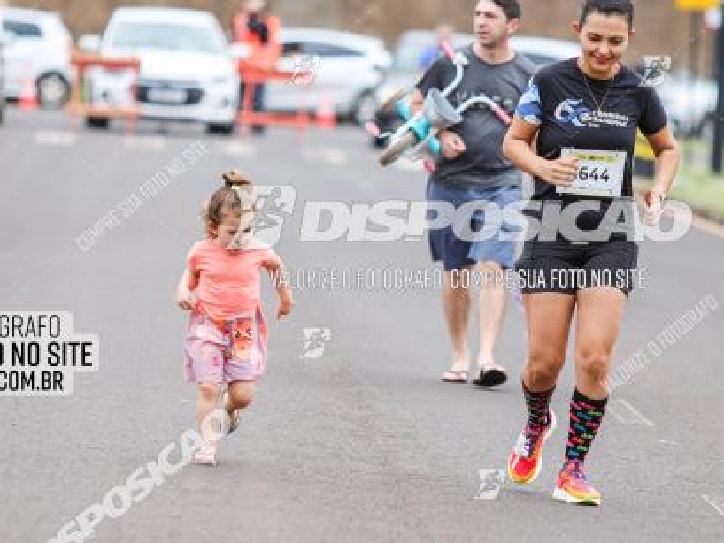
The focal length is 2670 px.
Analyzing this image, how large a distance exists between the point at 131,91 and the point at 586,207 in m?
29.0

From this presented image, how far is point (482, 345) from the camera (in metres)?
14.0

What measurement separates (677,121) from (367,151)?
1214 cm

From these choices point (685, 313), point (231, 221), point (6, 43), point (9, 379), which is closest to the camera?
point (231, 221)

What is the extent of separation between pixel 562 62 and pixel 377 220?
50.6 feet

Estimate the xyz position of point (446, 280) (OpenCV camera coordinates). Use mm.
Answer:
(454, 47, 14252)

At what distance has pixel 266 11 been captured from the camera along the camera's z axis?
190ft

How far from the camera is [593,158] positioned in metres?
10.4

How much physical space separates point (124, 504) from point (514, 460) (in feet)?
5.83

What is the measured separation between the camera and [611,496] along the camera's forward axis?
1086cm

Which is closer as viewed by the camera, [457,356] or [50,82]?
[457,356]

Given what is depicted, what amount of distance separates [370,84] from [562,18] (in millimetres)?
12579

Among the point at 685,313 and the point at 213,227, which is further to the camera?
the point at 685,313

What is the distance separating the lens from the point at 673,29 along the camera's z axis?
6164 centimetres

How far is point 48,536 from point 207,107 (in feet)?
96.9

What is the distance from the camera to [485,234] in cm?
1405

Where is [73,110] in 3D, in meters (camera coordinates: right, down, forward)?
(-4.28, -2.39, 39.84)

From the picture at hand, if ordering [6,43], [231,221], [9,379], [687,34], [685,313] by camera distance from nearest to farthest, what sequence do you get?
1. [231,221]
2. [9,379]
3. [685,313]
4. [6,43]
5. [687,34]

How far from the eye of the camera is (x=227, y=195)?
10978mm

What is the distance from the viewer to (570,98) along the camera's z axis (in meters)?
10.5

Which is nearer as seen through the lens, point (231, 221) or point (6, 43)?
point (231, 221)

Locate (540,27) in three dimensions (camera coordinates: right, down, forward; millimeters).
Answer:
(4100, -5607, 61089)

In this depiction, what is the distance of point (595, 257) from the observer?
10485 millimetres
